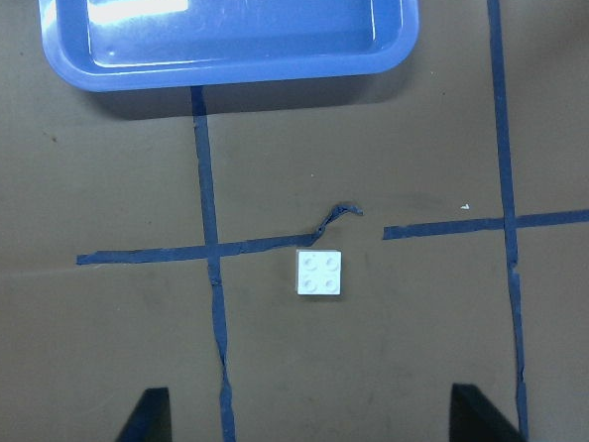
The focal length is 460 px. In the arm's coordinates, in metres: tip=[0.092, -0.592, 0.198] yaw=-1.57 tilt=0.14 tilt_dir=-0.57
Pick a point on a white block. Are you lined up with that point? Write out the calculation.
White block: pixel (318, 268)
Where the gripper would land: (271, 312)
Offset right in the image ≈ 0.035 m
Offset up in the image ≈ 0.035 m
Image right, in the arm's axes = (cos(yaw), sin(yaw)) = (cos(-1.57), sin(-1.57)) = (0.001, -1.000)
Image up, in the arm's axes = (-sin(yaw), cos(yaw)) = (1.000, 0.001)
Move = offset right × image right + offset up × image up = 0.035 × (0.001, -1.000) + 0.035 × (1.000, 0.001) = (0.035, -0.035) m
Target = tip + move = (0.092, -0.592) + (0.035, -0.035) = (0.127, -0.627) m
Length of the move = √(0.035² + (-0.035)²) = 0.049 m
Lined up (within 0.02 m)? 0.049 ≥ 0.02, so no
